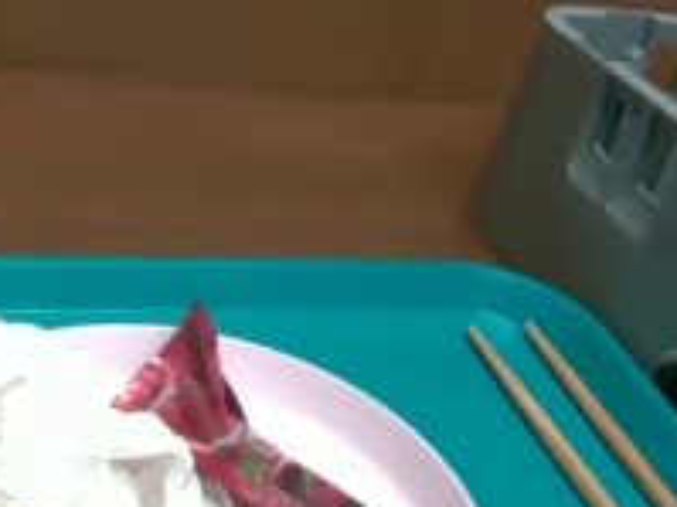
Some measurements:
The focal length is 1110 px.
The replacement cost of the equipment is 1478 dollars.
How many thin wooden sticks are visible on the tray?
Two wooden sticks
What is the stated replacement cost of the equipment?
The stated replacement cost of the equipment is 1478 dollars.
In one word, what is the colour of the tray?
Teal
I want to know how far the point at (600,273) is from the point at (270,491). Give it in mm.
roughly 228 mm
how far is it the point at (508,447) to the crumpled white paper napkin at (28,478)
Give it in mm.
roughly 183 mm
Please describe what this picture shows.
The picture shows a teal tray on a brown surface, holding a pale pink plate with a crumpled white item and a red wrapper on it, a pair of wooden sticks beside the plate, and a grey container next to the tray.
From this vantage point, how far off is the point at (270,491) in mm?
roughly 289 mm
